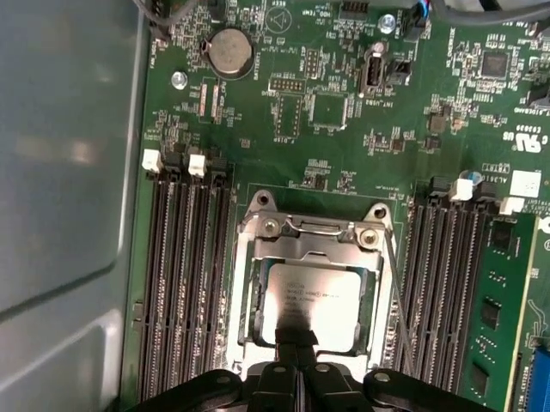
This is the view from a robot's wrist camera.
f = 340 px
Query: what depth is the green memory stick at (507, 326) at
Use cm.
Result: about 13.5 cm
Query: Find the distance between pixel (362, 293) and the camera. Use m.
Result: about 0.160 m
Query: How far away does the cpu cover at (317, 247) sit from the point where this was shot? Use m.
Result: about 0.158 m
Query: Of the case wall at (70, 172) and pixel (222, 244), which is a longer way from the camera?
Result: pixel (222, 244)
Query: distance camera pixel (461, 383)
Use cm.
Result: about 16.2 cm
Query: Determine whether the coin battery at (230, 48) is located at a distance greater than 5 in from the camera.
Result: yes
